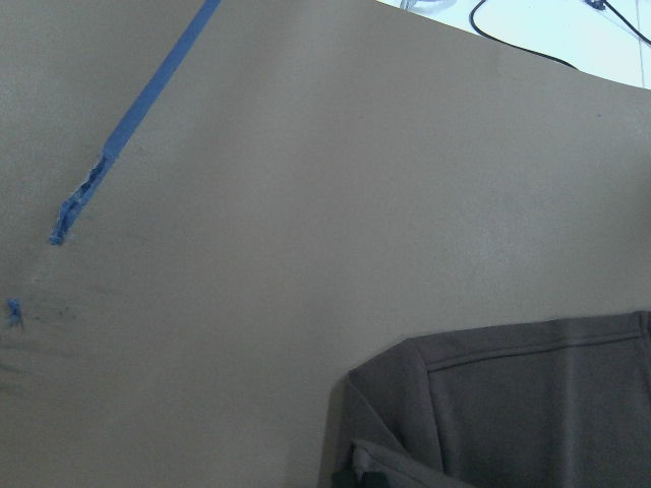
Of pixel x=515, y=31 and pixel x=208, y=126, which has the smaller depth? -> Going with pixel x=208, y=126.
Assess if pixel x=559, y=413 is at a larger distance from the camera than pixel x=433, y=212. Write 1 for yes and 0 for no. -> 0
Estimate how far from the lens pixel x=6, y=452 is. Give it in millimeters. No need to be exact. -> Close to 184 mm.
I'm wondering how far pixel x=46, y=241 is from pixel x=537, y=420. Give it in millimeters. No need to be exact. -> It comes to 249 mm.
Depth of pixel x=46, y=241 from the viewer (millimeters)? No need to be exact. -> 226 mm or so.
